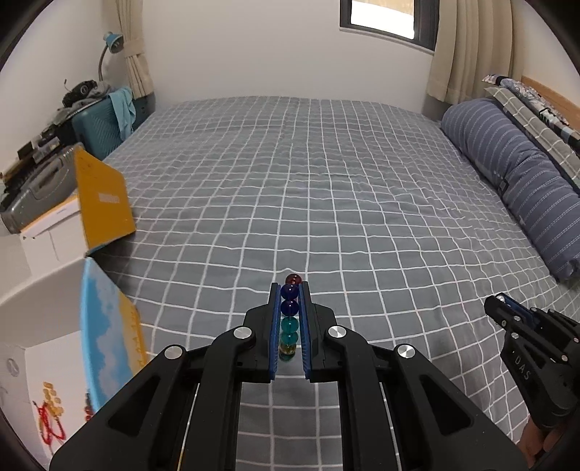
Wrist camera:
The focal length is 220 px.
The yellow-lidded box located at (100, 207) vs pixel (162, 187), which is nearer the lens?
(A) pixel (162, 187)
(B) the yellow-lidded box located at (100, 207)
-> B
Is the camera closer to pixel (272, 428) than to the grey checked bed cover located at (326, 203)?
(A) Yes
(B) No
-> A
Which of these is closer to the viewer: pixel (201, 199) or pixel (384, 73)?
(A) pixel (201, 199)
(B) pixel (384, 73)
-> A
Pixel (143, 161) — depth?
(A) 0.591 m
(B) 0.940 m
-> A
does the camera sit more than 0.1 m from pixel (255, 399)
(A) No
(B) Yes
-> B
Distance of pixel (359, 346) from the lens?
(A) 0.066 m
(B) 0.030 m
-> A
